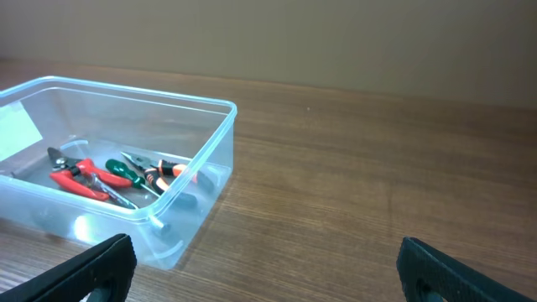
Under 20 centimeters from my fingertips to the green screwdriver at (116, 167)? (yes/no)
No.
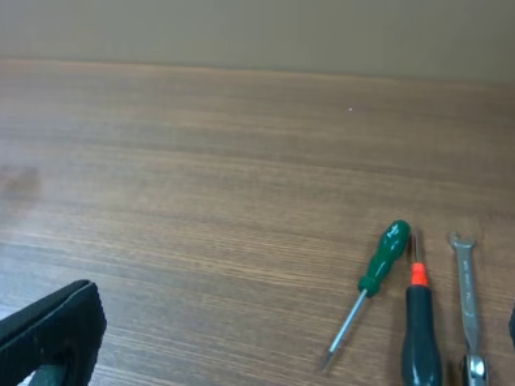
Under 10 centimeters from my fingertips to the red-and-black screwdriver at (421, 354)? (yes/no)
No.
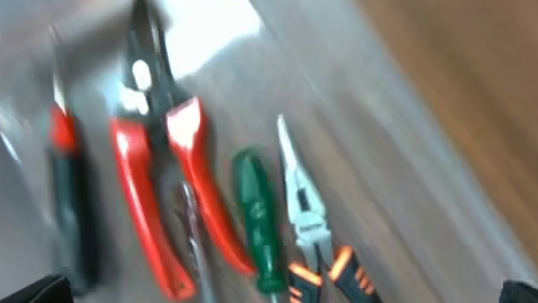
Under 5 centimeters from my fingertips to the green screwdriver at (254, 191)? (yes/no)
No.
